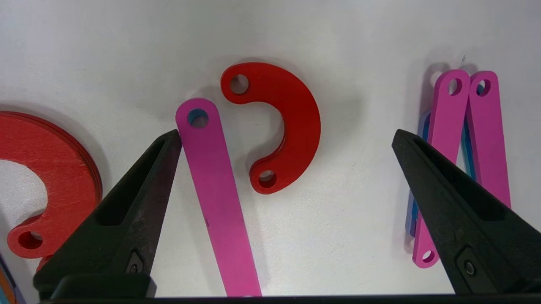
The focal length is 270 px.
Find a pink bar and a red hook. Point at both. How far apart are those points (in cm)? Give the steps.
Pink bar: pixel (213, 190), depth ≈ 13.5 cm
Red hook: pixel (302, 125), depth ≈ 14.1 cm
Offset in the image plane ≈ 5.6 cm
Depth offset = 14.1 - 13.5 = 0.6 cm
Distance = √(offset in the image plane² + depth offset²) = √(5.6² + 0.6²) = 5.6 cm
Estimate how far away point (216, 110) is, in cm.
12.6
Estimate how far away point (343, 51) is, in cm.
14.2
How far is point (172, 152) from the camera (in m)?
0.110
